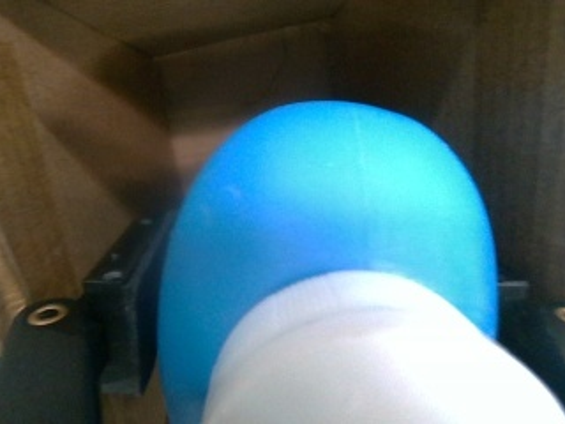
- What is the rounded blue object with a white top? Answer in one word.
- Bottle
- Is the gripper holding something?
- Yes, something is held between its jaws.
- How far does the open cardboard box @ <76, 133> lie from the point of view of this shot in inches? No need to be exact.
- 4 inches.
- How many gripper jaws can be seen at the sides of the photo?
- Two jaws.
